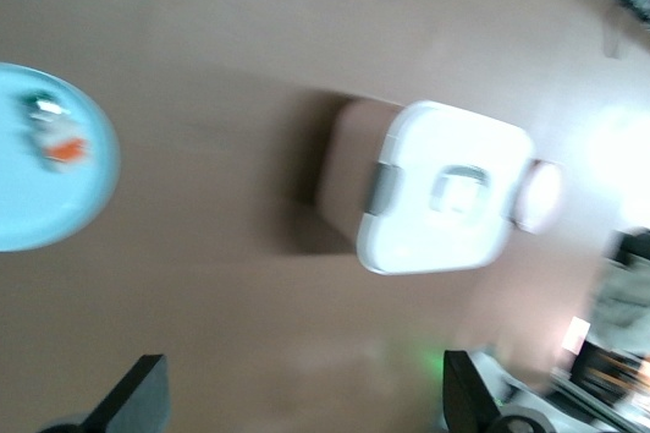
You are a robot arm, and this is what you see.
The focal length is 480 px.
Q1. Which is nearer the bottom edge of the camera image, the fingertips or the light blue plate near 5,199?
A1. the fingertips

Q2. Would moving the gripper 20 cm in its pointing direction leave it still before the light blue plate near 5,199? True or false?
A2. true

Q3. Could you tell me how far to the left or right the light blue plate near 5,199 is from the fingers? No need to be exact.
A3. 13 in left

